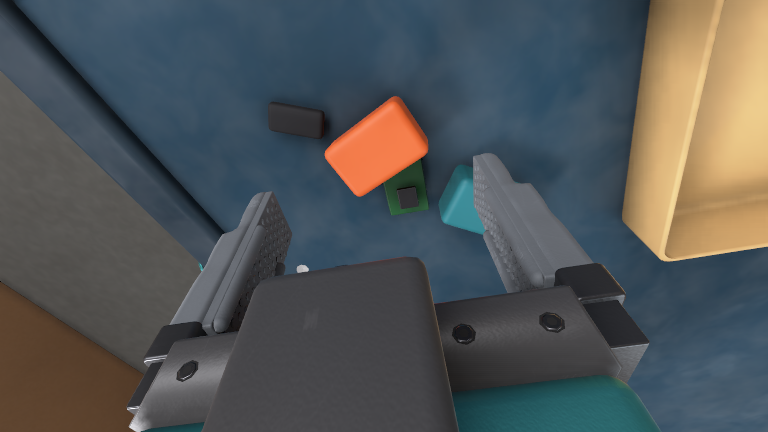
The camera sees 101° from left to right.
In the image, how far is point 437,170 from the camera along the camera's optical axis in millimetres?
243

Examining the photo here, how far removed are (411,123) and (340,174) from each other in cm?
5.7

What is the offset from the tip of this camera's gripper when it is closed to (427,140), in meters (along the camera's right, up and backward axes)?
(0.033, 0.042, -0.059)

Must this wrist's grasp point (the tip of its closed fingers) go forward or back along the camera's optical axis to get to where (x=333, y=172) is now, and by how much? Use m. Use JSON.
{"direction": "forward", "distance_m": 0.089}

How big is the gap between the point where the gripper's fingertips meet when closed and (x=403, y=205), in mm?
95

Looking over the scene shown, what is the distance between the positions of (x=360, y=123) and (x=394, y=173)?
0.038 metres

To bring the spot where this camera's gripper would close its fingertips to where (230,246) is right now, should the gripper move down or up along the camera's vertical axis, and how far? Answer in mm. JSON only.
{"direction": "down", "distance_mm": 21}

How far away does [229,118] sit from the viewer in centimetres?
22.6

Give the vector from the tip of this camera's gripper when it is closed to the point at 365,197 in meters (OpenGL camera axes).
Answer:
(-0.011, 0.006, -0.101)

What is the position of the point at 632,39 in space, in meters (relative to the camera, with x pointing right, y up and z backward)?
(0.149, 0.106, -0.192)

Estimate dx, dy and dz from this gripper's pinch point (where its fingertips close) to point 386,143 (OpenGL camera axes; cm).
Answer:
(0.5, 3.6, -4.1)

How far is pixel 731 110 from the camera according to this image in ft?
0.680

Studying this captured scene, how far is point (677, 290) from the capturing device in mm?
305

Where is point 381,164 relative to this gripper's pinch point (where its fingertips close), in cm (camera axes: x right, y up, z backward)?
(0.2, 2.4, -4.8)

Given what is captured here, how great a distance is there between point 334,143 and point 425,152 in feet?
0.194

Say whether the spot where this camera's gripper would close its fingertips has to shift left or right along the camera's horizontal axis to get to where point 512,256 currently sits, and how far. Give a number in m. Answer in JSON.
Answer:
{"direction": "right", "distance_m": 0.048}

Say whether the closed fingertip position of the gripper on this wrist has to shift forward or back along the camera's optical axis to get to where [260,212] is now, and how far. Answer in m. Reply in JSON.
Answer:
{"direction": "back", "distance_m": 0.019}

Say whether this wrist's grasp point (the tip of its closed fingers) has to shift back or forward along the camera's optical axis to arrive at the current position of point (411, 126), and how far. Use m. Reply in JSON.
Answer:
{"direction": "forward", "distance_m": 0.037}

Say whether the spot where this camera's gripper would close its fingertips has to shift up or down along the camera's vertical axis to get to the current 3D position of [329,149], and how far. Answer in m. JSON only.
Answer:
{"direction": "up", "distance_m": 0.034}

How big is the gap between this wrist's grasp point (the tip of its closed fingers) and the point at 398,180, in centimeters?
9.0
